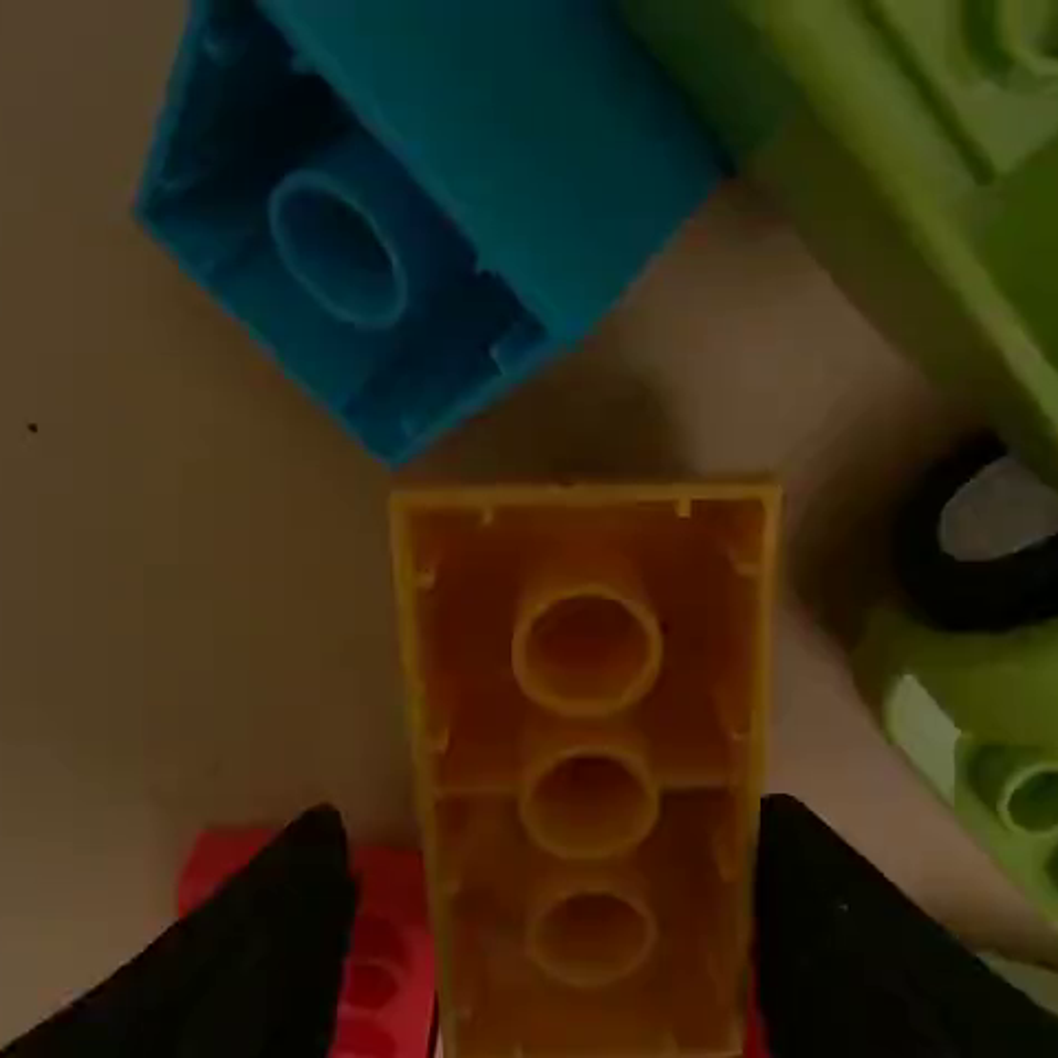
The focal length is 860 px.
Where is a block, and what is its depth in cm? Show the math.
Location: (587, 622)
Edges: (415, 770), (761, 770)
Size in the image = 761 - 415 = 346 px
True size ~ 3.1 cm
Depth = focal length * true size / size in the image = 860 * 3.1 / 346 = 7.7 cm
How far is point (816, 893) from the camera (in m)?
0.073
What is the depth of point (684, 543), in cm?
8.0
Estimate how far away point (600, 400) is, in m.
0.091
